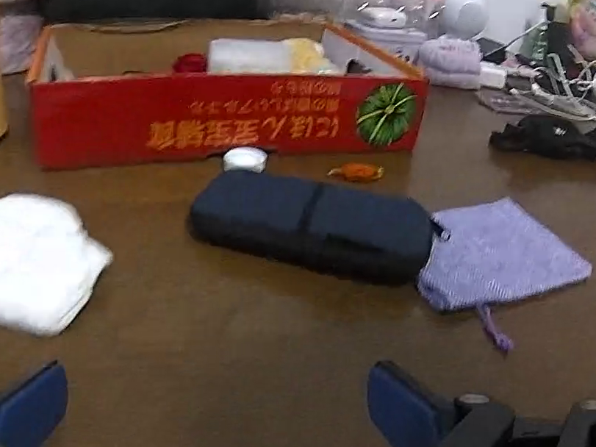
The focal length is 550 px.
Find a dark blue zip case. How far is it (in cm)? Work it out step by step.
Location: (311, 227)
Endpoints: (192, 203), (432, 248)
Size in pixels = √((432 − 192)² + (248 − 203)²) = 244 px
Actual size ≈ 13.9 cm
Distance from the camera = focal length × actual size / size in pixels = 550 × 13.9 / 244 = 31.3 cm
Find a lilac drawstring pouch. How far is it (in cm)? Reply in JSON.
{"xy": [503, 256], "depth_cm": 31.7}
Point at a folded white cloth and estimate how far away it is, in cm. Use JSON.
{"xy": [14, 264], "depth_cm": 26.7}
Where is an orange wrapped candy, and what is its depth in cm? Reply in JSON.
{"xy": [356, 170], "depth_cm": 40.3}
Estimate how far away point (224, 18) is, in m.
0.629
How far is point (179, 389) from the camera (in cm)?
22.8
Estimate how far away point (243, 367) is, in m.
0.241
